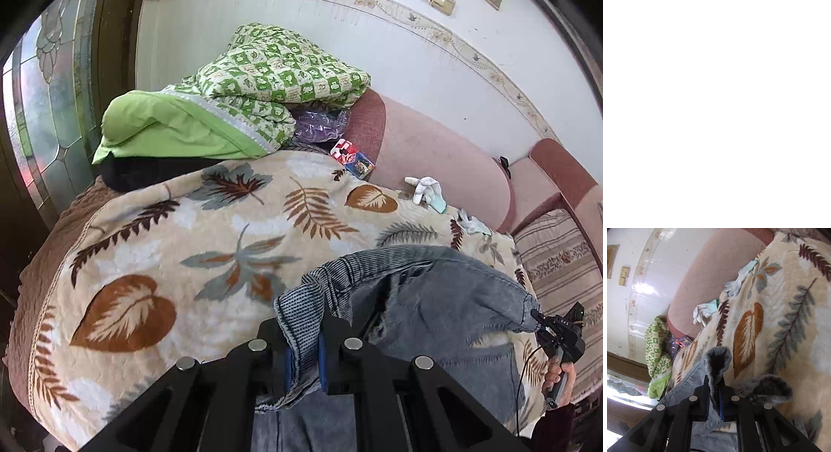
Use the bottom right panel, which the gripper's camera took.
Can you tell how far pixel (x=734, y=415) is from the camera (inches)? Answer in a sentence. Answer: Pixel (x=734, y=415) lies at roughly 2.3 inches from the camera.
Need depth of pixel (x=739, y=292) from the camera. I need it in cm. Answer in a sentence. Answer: The distance from the camera to pixel (x=739, y=292) is 32.6 centimetres.
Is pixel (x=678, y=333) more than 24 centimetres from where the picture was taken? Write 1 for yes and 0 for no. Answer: 1
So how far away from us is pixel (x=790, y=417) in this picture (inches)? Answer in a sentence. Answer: Relative to the camera, pixel (x=790, y=417) sits at a depth of 3.5 inches.
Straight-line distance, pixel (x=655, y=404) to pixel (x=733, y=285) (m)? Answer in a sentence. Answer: The distance from pixel (x=655, y=404) to pixel (x=733, y=285) is 1.371 metres.
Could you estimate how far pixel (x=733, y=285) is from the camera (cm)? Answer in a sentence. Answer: The distance from the camera to pixel (x=733, y=285) is 35.3 centimetres.
